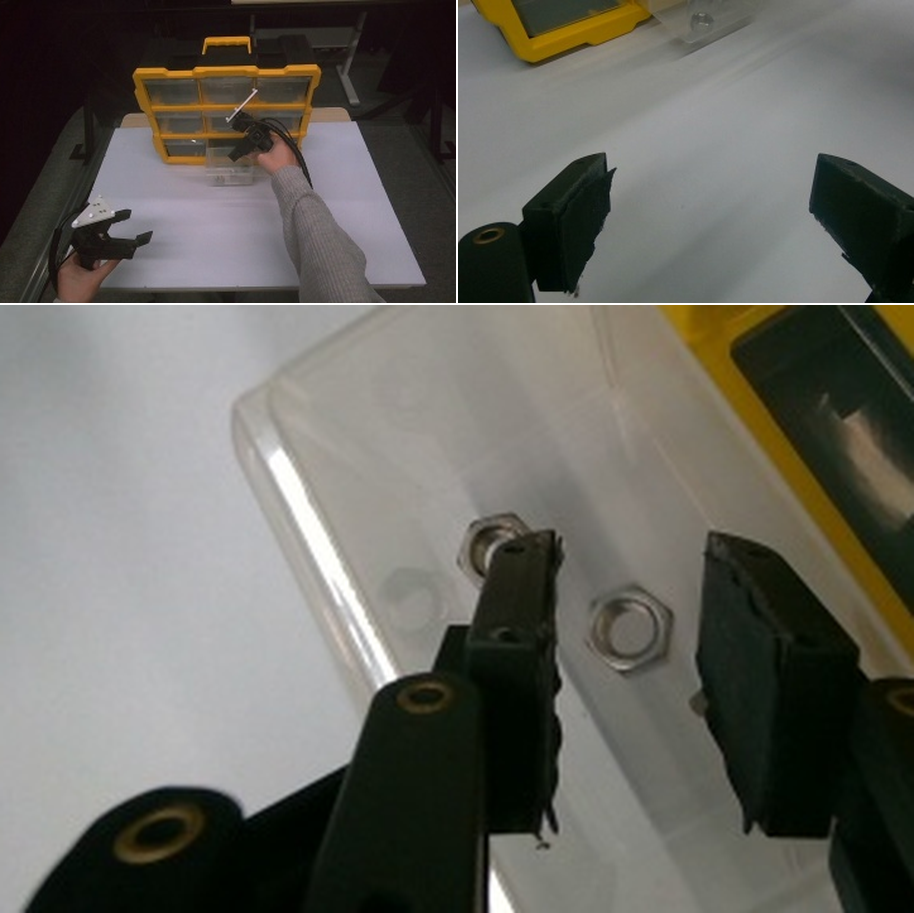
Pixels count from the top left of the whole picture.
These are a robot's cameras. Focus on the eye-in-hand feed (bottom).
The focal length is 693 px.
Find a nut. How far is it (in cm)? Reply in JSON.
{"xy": [627, 629], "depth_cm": 20.6}
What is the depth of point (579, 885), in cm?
19.5
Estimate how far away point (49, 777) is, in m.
0.22
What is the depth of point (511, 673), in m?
0.07
